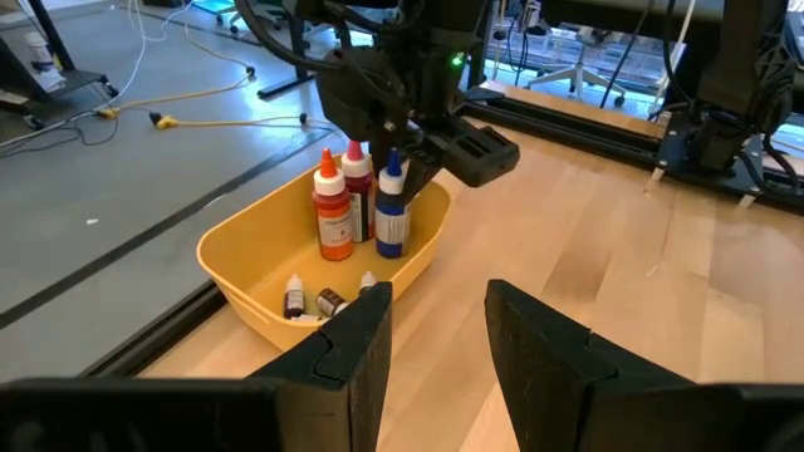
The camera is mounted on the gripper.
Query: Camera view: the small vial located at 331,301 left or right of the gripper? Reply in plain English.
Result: To reach the small vial located at 331,301, the hand has to go left.
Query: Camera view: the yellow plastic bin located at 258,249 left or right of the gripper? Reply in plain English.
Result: To reach the yellow plastic bin located at 258,249, the hand has to go left.
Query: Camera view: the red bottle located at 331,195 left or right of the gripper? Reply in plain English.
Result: To reach the red bottle located at 331,195, the hand has to go left.
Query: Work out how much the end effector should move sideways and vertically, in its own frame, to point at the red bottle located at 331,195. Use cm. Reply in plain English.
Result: In the gripper's own frame, pointing the fingers straight at the red bottle located at 331,195 calls for a shift of 7.9 centimeters left and 4.2 centimeters down.
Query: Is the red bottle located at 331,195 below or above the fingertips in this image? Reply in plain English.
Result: The red bottle located at 331,195 appears above the fingertips in the image.
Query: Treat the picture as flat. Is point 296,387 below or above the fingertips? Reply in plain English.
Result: In the picture, point 296,387 is below the fingertips.
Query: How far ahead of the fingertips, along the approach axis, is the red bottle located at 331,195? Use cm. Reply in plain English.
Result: The red bottle located at 331,195 lies ahead of the gripper tips, along the gripper axis, by 26.4 centimeters.
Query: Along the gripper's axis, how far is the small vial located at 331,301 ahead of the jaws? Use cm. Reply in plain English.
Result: Looking down the gripper's axis, the fingertips are behind the small vial located at 331,301 by 22.2 centimeters.
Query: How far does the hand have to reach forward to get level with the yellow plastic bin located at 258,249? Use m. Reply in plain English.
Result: Looking down the gripper's axis, the fingertips are behind the yellow plastic bin located at 258,249 by 0.255 meters.
